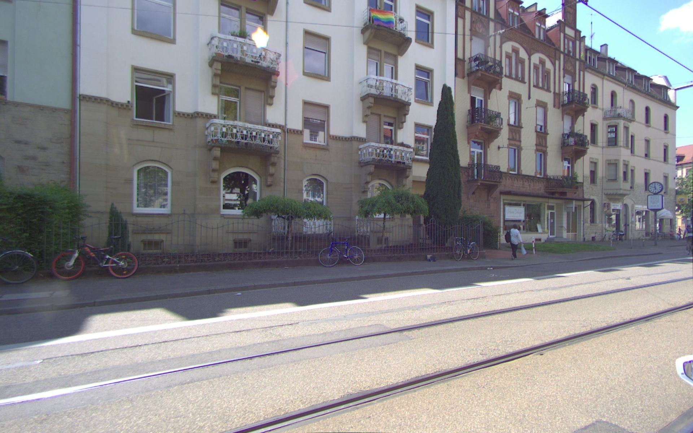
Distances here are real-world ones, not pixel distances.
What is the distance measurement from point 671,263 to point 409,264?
10512 mm

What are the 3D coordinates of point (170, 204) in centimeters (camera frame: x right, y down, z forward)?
(-749, -58, 1492)

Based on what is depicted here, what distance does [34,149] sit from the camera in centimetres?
1259

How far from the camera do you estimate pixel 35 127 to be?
12.6m

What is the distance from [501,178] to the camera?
26.2 meters

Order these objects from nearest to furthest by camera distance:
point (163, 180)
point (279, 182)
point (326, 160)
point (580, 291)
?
point (580, 291)
point (163, 180)
point (279, 182)
point (326, 160)

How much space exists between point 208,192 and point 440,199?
10027mm

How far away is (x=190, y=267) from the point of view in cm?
970

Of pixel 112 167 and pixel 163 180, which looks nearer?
pixel 112 167

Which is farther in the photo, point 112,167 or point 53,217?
point 112,167

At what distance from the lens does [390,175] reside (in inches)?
803

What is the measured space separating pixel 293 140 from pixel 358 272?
9896 millimetres

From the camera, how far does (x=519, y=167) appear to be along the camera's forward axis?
2731cm

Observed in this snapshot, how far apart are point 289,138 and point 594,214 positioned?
30.5 meters

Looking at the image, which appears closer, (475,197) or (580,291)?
(580,291)

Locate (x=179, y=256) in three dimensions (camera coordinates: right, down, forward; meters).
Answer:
(-5.33, 1.12, 11.17)

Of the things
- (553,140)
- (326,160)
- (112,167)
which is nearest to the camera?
(112,167)

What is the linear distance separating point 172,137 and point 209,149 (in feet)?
5.44

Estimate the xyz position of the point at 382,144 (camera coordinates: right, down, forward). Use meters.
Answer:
(1.77, -3.80, 18.74)

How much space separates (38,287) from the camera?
23.9 ft

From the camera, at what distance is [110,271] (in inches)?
327

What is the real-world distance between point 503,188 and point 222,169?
65.1 feet

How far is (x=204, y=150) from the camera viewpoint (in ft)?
49.8
